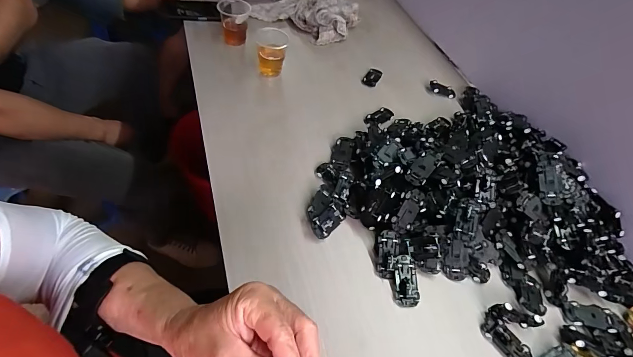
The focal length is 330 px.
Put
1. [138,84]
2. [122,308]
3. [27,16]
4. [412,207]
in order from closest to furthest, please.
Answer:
[122,308], [412,207], [27,16], [138,84]

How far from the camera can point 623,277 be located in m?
0.483

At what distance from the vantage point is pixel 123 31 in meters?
1.103

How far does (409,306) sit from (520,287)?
0.164m

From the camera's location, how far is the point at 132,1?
1073 mm

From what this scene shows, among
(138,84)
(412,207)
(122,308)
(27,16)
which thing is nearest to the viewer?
(122,308)

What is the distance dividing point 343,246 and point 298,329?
22.7 centimetres

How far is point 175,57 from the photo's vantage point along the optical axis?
1.155m

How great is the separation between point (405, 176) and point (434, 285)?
15.7cm

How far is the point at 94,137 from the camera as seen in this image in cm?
82.1

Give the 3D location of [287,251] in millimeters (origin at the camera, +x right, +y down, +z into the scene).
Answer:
(-41, 102, 459)

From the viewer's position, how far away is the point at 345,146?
0.564 metres

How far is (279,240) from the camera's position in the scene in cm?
46.5

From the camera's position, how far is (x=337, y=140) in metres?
0.570

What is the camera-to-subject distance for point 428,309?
431 millimetres

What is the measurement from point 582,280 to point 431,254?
0.746 feet

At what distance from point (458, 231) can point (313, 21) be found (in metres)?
0.571

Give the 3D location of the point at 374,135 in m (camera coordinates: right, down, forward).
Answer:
(0.102, -0.076, 0.577)

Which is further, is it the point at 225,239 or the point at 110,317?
the point at 225,239

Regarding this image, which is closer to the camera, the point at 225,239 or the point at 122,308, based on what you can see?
the point at 122,308

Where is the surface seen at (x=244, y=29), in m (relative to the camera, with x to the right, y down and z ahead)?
(-0.149, -0.308, 0.678)

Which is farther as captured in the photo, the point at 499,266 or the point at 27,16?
the point at 27,16

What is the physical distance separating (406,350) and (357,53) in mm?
626
